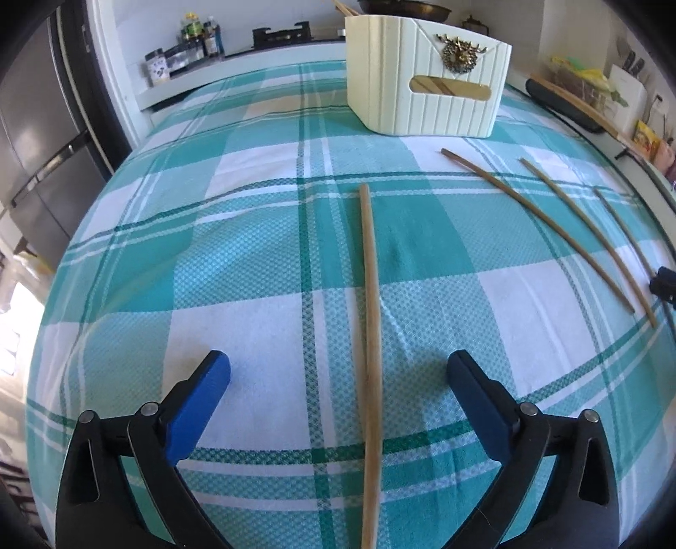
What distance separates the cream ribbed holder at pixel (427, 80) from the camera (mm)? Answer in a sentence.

From the viewpoint of this photo, the cream ribbed holder at pixel (427, 80) is 176 mm away.

